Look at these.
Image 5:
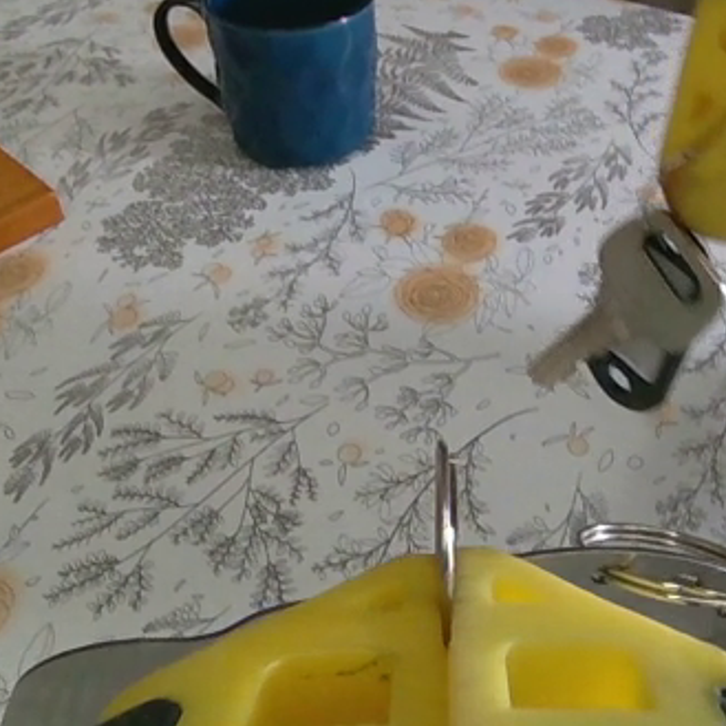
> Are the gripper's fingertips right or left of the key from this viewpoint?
left
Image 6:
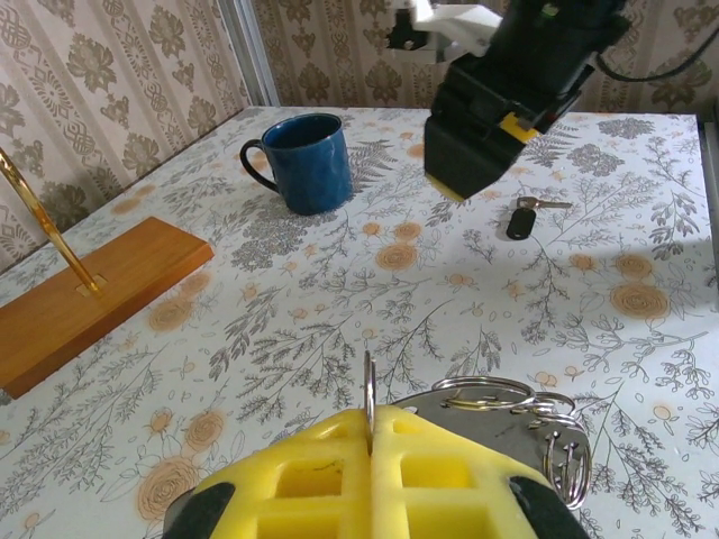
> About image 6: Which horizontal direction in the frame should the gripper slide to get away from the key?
left
